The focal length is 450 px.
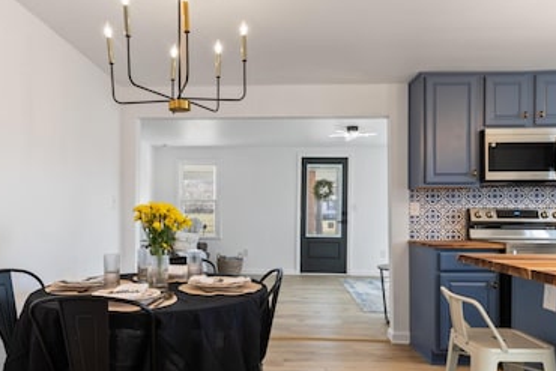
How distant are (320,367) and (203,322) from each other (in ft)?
6.48

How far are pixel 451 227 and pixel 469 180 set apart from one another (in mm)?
507

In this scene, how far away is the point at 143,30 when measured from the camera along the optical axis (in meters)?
2.90

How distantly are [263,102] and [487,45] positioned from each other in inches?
71.9

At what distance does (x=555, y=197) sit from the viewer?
4.09 meters

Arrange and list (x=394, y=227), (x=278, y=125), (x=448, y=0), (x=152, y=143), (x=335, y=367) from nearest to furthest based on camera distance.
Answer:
(x=448, y=0)
(x=335, y=367)
(x=394, y=227)
(x=278, y=125)
(x=152, y=143)

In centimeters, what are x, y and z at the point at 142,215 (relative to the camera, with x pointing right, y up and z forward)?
(-65, -14, 209)

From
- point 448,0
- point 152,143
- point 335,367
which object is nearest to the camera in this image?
point 448,0

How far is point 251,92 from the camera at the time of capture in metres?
4.20

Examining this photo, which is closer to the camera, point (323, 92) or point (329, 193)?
point (323, 92)

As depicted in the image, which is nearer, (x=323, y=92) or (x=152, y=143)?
(x=323, y=92)

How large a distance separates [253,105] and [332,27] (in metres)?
1.41

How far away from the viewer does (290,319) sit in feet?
15.7

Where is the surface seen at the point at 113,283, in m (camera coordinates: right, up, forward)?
(-0.78, -0.46, 2.06)

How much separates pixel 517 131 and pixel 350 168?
4178 mm

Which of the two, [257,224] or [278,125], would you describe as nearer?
[278,125]

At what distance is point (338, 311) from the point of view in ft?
16.9

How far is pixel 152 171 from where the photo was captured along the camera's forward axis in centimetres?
812

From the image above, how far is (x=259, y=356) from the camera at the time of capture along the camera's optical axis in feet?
6.47

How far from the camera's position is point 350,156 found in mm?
7948

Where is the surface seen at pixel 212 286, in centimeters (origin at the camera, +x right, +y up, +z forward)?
(-31, -47, 205)

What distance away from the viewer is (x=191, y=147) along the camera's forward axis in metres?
8.11

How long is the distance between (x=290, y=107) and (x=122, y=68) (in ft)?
4.93
